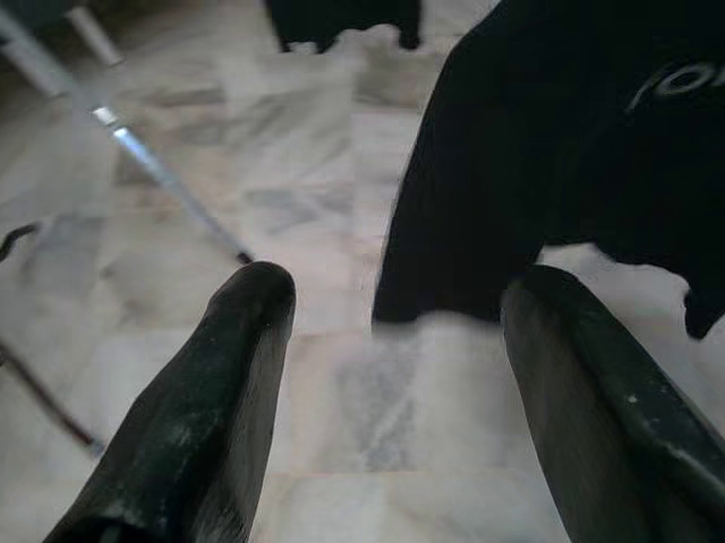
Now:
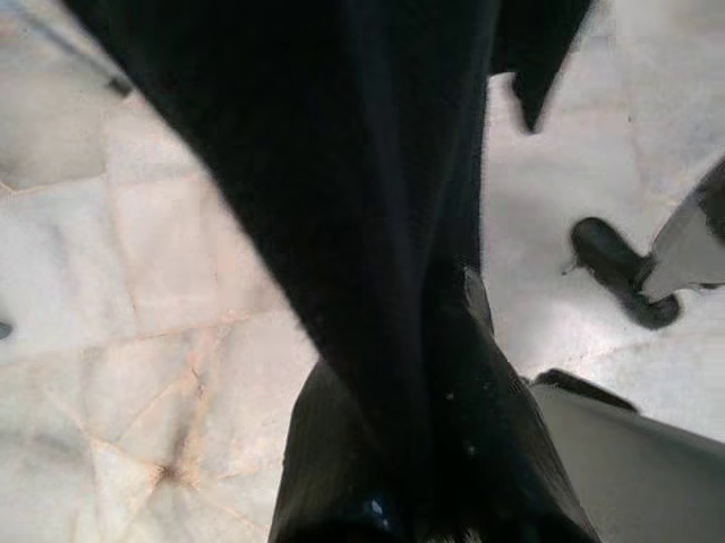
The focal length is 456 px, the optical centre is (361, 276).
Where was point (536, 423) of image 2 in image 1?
on the gripper
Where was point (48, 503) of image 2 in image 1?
out of view
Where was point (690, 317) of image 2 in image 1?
out of view
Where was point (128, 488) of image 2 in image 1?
out of view
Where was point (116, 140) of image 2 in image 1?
hidden
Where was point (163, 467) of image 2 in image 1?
out of view
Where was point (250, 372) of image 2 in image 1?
out of view
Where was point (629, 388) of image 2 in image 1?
out of view
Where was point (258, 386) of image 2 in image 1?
out of view
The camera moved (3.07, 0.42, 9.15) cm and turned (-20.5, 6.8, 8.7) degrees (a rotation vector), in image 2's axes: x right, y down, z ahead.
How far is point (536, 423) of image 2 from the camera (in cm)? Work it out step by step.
Same point in image 1: it moves with the camera, so can't triangulate
Depth by eye ≈ 6.1 cm
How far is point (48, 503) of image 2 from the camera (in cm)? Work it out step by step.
Same point in image 1: out of view, so can't triangulate
Depth by eye ≈ 68.9 cm
